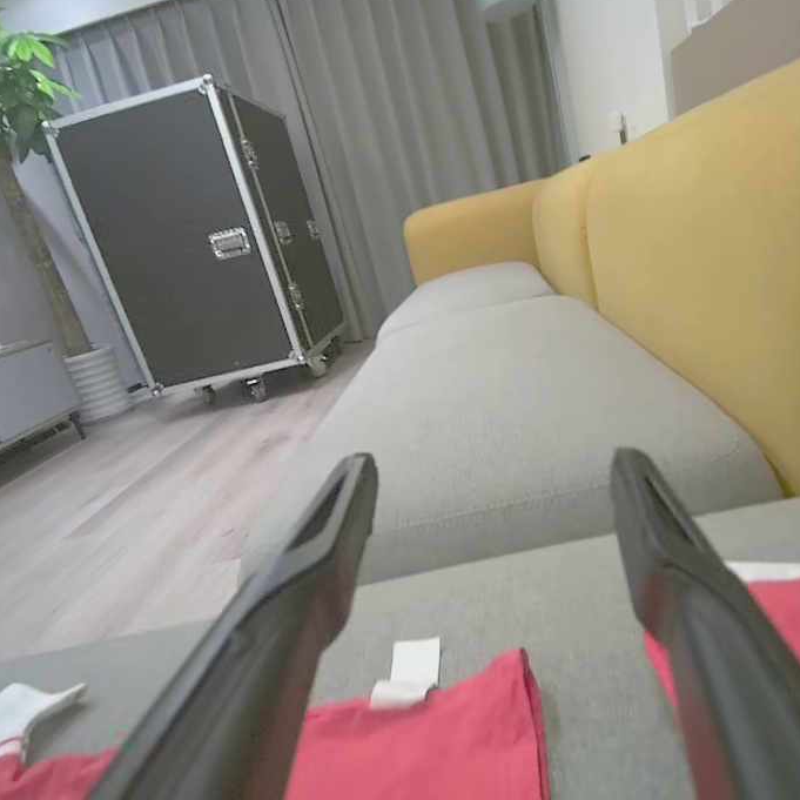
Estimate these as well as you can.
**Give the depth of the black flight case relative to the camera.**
~2.4 metres

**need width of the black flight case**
~1.1 metres

